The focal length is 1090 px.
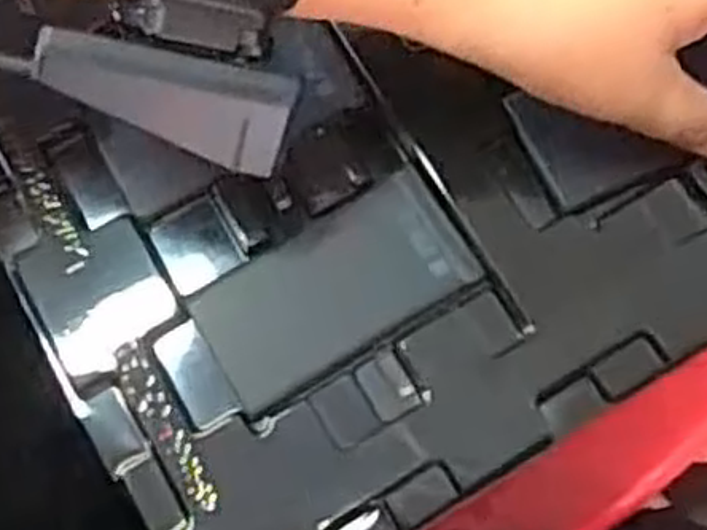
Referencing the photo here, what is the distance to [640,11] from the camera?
11.55 inches

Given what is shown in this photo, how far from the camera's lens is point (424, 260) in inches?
13.92

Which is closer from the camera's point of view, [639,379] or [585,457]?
[639,379]

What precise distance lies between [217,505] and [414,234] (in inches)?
4.06

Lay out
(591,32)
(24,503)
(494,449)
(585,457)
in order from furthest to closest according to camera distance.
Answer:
(585,457)
(24,503)
(494,449)
(591,32)

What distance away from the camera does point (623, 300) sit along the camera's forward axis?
34.8cm

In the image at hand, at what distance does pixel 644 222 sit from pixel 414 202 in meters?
0.075

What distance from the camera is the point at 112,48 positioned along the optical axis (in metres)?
0.283

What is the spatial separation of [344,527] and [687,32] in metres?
0.176

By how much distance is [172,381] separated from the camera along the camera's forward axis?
34.5cm

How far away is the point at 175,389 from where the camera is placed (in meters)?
0.344

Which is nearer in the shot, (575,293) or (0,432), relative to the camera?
(575,293)

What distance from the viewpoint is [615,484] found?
0.502 metres

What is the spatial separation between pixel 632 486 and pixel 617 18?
0.904ft

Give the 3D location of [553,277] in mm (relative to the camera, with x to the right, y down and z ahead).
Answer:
(64, 4, 352)

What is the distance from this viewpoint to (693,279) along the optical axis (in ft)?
1.149

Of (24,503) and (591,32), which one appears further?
(24,503)

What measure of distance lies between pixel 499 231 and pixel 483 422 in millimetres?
61

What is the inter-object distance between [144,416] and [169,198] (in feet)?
0.229

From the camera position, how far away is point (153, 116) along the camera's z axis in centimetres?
29.1

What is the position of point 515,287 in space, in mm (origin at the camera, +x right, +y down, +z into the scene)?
(52, 7, 353)

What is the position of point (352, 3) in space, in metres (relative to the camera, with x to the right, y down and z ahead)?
(0.000, -0.068, 0.281)

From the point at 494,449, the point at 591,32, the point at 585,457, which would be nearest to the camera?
the point at 591,32
